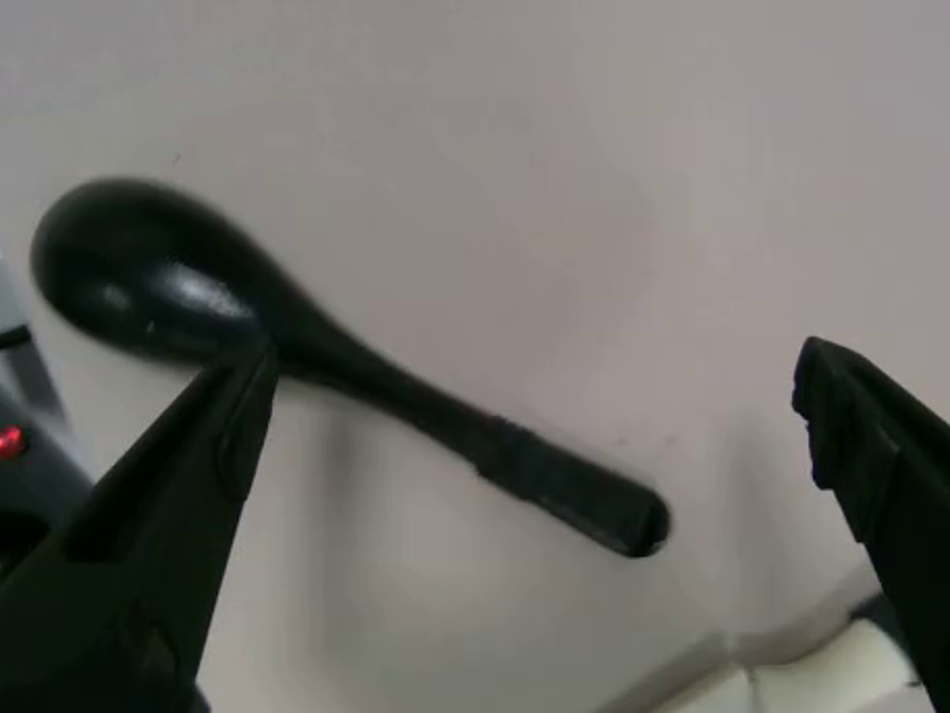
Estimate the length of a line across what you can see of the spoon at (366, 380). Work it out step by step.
Actual size ≈ 17.1 cm
Edge pixels: (42, 218), (668, 531)
Size in pixels = √((668 - 42)² + (531 - 218)²) = 700 px
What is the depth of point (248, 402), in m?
0.10
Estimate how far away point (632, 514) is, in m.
0.18
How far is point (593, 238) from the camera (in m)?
0.19
